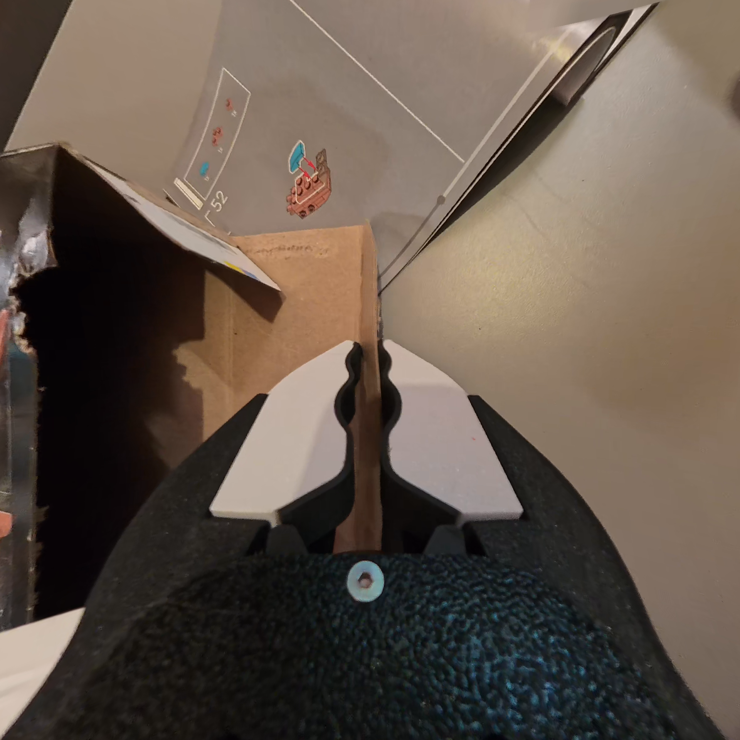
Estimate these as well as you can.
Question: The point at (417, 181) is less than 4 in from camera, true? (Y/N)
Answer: N

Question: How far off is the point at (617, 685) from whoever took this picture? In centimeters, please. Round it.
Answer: About 4 cm.

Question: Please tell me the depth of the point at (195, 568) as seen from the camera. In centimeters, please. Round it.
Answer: 5 cm.

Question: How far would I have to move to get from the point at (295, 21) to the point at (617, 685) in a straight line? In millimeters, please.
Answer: 199 mm

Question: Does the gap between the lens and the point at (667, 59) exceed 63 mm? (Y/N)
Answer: Y

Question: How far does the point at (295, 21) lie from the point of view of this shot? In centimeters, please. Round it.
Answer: Approximately 12 cm.

